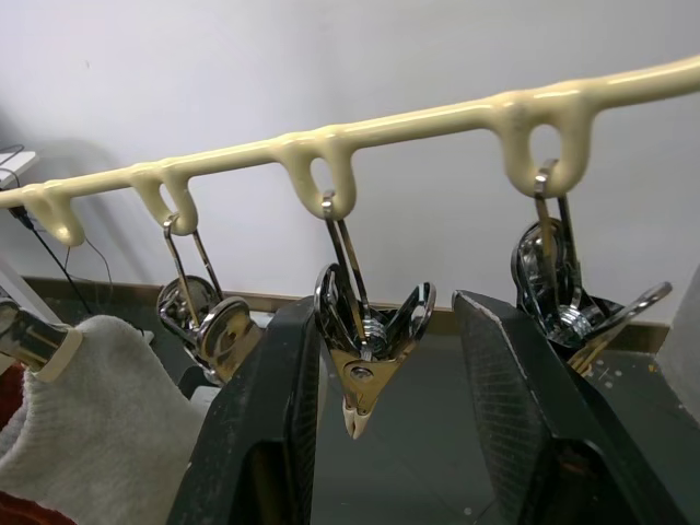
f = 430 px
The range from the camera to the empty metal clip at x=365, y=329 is 0.108 meters.
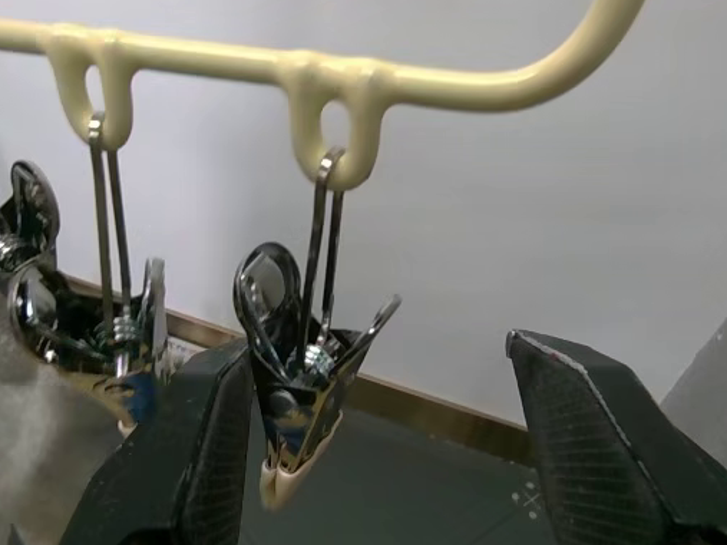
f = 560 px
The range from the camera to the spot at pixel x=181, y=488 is 0.062 meters.
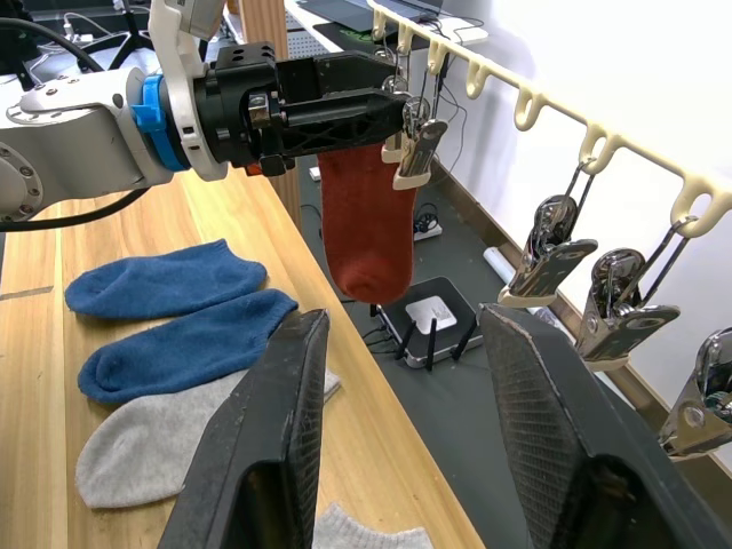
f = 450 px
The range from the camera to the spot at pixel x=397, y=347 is 1.247 meters.
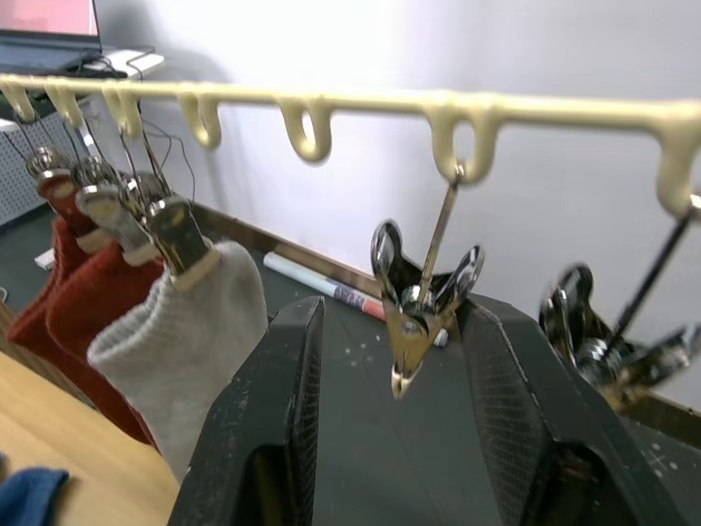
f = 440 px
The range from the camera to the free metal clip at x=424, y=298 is 0.106 meters.
